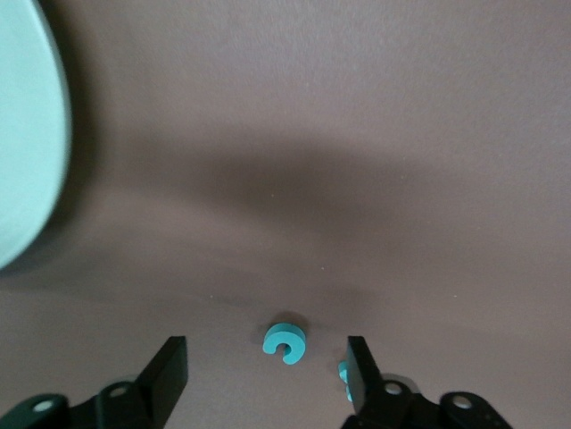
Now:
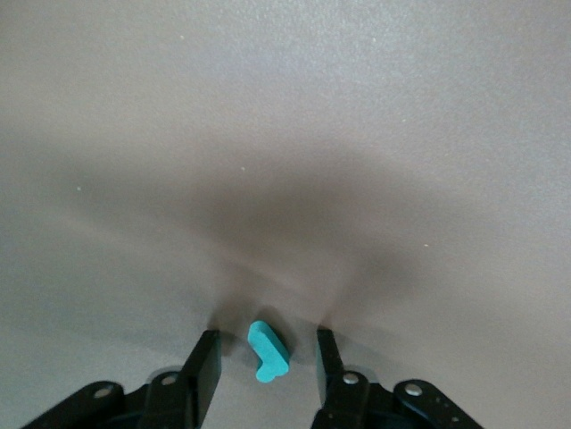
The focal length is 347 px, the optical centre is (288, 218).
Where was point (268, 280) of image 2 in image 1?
[346, 333]
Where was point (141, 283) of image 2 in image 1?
[259, 348]
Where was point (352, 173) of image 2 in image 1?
[397, 259]
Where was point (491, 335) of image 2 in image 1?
[509, 346]
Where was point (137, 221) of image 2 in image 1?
[253, 310]
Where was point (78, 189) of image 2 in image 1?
[211, 296]
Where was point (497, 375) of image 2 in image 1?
[518, 371]
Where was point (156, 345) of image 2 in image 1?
[273, 386]
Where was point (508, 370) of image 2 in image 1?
[526, 367]
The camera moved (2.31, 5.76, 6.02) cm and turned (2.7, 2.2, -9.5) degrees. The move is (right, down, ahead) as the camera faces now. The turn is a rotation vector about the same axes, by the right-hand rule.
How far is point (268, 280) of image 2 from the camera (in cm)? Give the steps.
Same point in image 1: (346, 333)
Lens distortion: small
Without the rotation = (346, 333) rotated by (-2.7, -2.2, 9.5) degrees = (312, 358)
Disparity in y = 358 - 280 = 78 px
Pixels from centre = 358 - 218 = 140 px
Depth = (focal length × move down - pixels from centre × move ahead) / disparity = (347 × 5.76 - 140 × 6.02) / 78 = (1998.72 - 842.8) / 78 = 1155.92 / 78 = 14.8 cm
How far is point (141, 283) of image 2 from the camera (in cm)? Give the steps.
Same point in image 1: (259, 348)
Lens distortion: small
Without the rotation = (259, 348) rotated by (-2.7, -2.2, 9.5) degrees = (222, 360)
Disparity in x = 222 - 141 = 81 px
Pixels from centre = 222 - 288 = -66 px
Depth = (focal length × move right - pixels from centre × move ahead) / disparity = (347 × 2.31 - (-66) × 6.02) / 81 = (801.57 - (-397.32)) / 81 = 1198.89 / 81 = 14.8 cm
